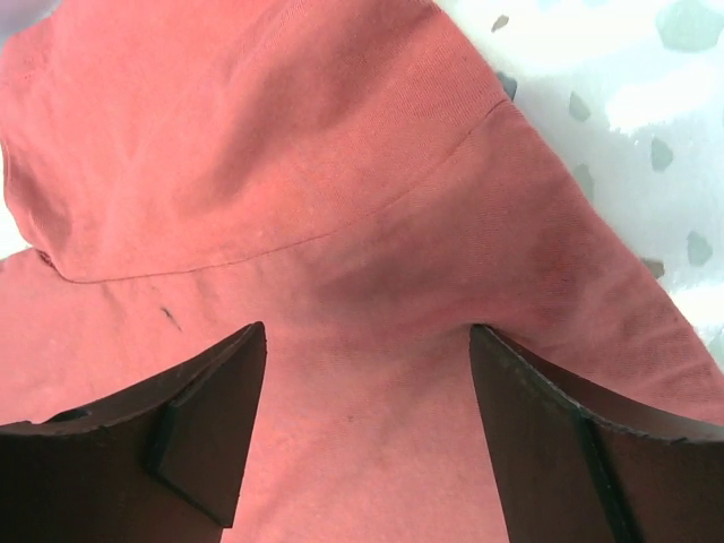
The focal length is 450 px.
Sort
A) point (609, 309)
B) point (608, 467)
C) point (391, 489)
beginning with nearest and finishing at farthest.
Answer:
point (608, 467)
point (609, 309)
point (391, 489)

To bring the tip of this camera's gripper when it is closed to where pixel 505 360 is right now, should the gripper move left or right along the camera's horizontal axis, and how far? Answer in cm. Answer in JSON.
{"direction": "right", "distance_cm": 3.5}

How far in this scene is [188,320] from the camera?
0.628ft

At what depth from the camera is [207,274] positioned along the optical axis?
0.180 metres

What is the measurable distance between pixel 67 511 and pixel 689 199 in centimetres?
14.8

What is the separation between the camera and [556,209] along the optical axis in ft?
0.420

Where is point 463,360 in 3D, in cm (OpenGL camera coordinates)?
(3.2, -2.8, -15.4)

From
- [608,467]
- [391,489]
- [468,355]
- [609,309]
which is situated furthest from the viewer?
[391,489]

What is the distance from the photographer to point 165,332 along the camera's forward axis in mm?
199

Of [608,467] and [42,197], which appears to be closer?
[608,467]

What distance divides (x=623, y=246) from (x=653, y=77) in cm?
4.4

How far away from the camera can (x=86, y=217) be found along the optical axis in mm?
193

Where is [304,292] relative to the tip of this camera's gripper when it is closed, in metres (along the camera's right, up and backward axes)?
(-0.023, 0.013, -0.017)

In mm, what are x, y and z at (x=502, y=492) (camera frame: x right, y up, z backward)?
(34, -55, -113)

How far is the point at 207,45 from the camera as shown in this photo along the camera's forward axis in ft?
0.489

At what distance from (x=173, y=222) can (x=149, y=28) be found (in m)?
0.069

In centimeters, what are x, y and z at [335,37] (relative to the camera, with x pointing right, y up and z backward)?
(-1.1, 7.3, -13.3)

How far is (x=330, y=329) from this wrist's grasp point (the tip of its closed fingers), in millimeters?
23

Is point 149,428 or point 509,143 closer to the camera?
point 149,428

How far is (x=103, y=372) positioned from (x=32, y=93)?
0.426 ft

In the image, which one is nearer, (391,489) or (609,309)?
(609,309)

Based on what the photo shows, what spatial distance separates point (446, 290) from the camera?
147 millimetres

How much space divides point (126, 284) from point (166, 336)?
0.029 m

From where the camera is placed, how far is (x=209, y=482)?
97 millimetres

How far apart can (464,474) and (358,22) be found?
16.0 cm

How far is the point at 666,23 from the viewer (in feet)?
0.356

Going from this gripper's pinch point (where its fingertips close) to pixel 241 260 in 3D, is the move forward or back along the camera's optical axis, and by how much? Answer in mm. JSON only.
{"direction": "forward", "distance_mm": 23}
